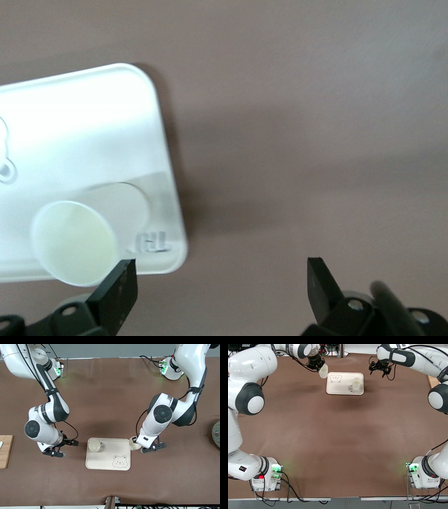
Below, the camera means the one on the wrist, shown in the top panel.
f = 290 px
1. How much does the wrist need to advance for the fingertips to be even with the standing cup seen at (75, 239)?
3.1 inches.
2. Which horizontal and vertical shift centers the end effector on the tray seen at (81, 126)?
Shift it 6.0 inches left and 3.0 inches up.
3. If you want to line up with the standing cup seen at (75, 239), is it a left or a right move?
Left, no doubt.
4. Would the hand remain short of the tray seen at (81, 126) following a 10 inches forward move along its axis? Return a boolean.
false
